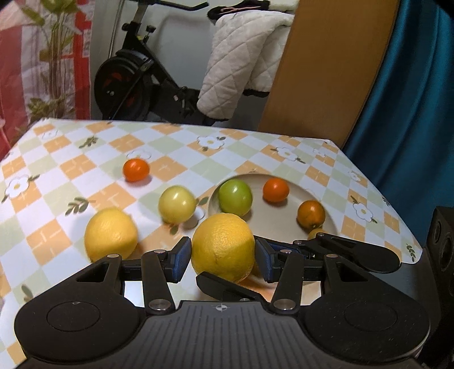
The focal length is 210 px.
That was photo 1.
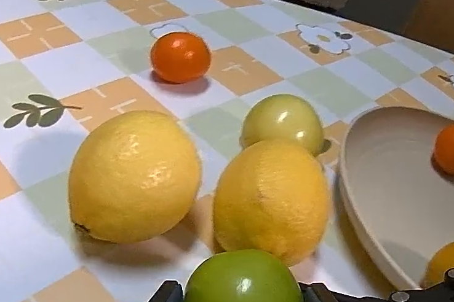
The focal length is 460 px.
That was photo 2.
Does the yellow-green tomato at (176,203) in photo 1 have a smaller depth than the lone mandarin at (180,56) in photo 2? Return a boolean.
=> true
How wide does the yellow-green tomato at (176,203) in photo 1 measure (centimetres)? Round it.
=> ~5 centimetres
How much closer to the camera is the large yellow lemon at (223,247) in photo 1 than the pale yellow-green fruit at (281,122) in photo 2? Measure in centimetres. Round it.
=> 10 centimetres
